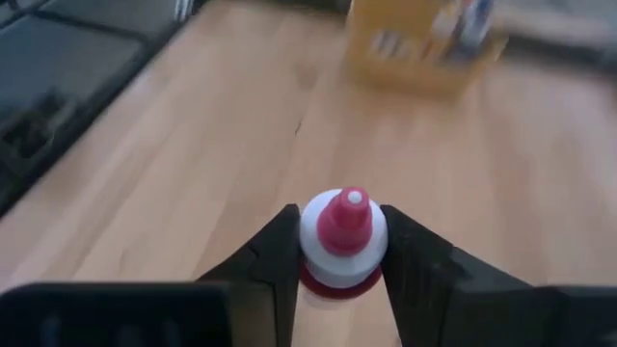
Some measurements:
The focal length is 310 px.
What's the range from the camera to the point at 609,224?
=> It's roughly 35.0 cm from the lens.
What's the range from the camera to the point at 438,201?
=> It's roughly 34.4 cm from the lens.
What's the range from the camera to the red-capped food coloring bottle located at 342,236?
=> It's roughly 8.2 cm from the lens.
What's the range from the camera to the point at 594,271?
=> It's roughly 31.1 cm from the lens.
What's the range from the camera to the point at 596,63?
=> It's roughly 52.9 cm from the lens.
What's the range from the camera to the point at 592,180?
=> It's roughly 38.7 cm from the lens.
